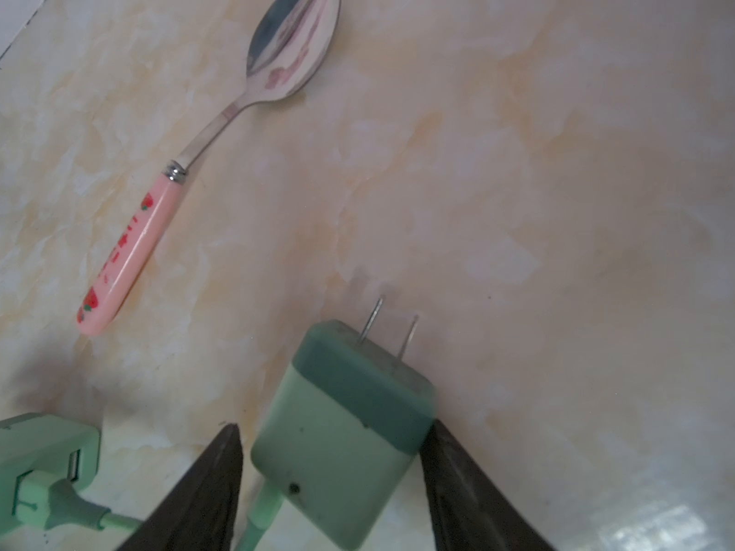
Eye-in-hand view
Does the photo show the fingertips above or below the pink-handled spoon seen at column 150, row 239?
Below
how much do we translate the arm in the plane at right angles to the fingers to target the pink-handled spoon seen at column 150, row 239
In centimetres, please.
Left by 8.0 cm, up by 3.7 cm
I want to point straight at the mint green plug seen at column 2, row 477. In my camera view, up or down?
Down
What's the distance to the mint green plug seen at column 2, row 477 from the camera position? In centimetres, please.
11.1 cm
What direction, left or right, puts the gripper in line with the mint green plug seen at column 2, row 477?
Left
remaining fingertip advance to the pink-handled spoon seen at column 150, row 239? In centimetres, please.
6.1 cm
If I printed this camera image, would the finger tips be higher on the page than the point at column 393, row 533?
Yes
